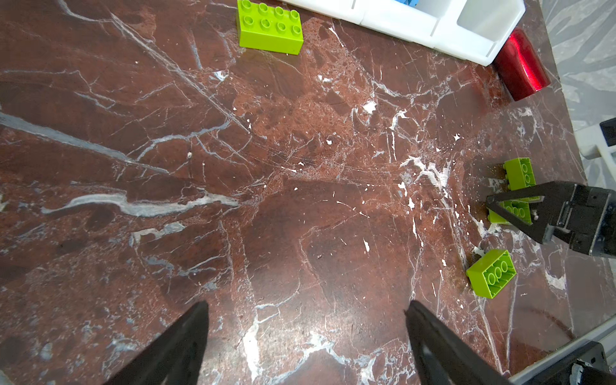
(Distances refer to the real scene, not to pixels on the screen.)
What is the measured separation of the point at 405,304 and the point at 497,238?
0.198m

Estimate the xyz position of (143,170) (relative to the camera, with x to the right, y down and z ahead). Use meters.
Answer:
(-0.130, -0.016, 0.171)

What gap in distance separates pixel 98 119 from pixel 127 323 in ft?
0.471

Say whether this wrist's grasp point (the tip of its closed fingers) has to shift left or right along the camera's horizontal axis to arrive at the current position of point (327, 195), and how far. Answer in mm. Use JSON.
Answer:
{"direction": "right", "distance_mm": 22}

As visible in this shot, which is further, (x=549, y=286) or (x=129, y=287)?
(x=549, y=286)

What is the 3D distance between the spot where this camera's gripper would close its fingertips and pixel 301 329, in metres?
0.121

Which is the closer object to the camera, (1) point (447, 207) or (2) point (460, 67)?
(1) point (447, 207)

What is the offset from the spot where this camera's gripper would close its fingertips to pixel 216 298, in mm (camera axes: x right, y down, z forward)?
(-73, 30, 81)

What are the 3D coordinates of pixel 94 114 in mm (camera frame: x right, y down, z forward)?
(-163, -56, 165)

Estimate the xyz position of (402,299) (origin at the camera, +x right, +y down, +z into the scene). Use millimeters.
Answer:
(106, 112, 240)

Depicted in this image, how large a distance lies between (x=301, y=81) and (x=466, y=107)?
282mm

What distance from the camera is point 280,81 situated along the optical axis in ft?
0.751

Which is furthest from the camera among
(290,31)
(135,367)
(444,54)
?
(444,54)

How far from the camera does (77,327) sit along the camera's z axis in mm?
143

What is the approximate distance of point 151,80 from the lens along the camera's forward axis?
184mm

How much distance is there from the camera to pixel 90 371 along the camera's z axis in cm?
14.2

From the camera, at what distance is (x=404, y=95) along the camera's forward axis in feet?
0.972

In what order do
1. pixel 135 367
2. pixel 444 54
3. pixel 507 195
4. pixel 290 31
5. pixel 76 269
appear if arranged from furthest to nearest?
pixel 444 54, pixel 507 195, pixel 290 31, pixel 76 269, pixel 135 367

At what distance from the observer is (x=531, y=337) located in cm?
31.1

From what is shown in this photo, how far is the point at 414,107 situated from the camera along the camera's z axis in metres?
0.300

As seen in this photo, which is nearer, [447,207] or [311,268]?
[311,268]

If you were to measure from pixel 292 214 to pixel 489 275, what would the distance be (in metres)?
0.258

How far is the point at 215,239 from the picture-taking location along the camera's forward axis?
0.182 m

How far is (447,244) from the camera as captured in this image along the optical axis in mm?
280

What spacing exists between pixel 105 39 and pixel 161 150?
0.316 ft

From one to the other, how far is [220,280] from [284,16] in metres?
0.244

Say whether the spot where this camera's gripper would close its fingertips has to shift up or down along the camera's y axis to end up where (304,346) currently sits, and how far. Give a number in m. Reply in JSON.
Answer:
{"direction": "down", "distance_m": 0.079}
